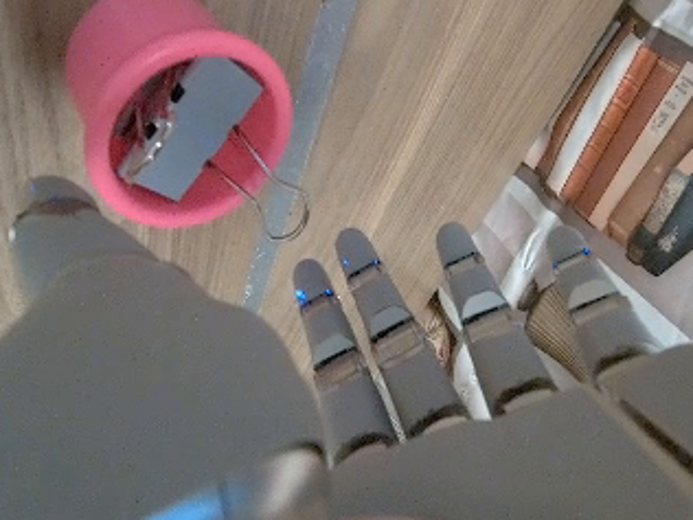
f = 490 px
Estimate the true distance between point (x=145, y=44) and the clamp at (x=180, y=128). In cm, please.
2.7
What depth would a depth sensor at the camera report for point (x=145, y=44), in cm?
14.4
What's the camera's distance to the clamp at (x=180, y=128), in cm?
16.6
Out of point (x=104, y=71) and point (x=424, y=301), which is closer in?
point (x=104, y=71)
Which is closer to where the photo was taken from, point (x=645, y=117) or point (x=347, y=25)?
point (x=347, y=25)
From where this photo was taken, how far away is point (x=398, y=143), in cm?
31.6
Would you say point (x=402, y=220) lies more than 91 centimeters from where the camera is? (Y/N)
N
